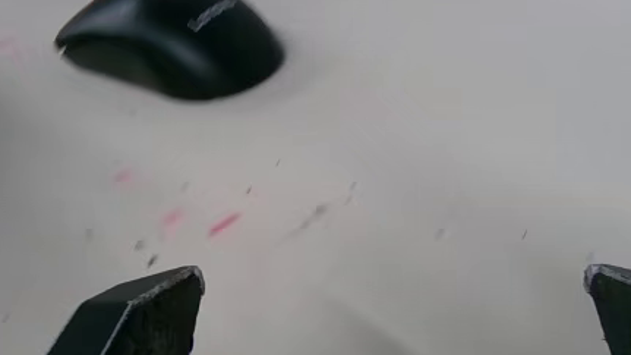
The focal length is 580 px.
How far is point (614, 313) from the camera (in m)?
0.093
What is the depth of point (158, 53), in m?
0.257
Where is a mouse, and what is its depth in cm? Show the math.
Position in the image: (174, 35)
Edges: (86, 5), (277, 68)
Size in pixels = √((277 - 86)² + (68 - 5)²) = 201 px
Actual size ≈ 9.6 cm
Depth = focal length × actual size / size in pixels = 580 × 9.6 / 201 = 27.7 cm
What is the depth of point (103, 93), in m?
0.295
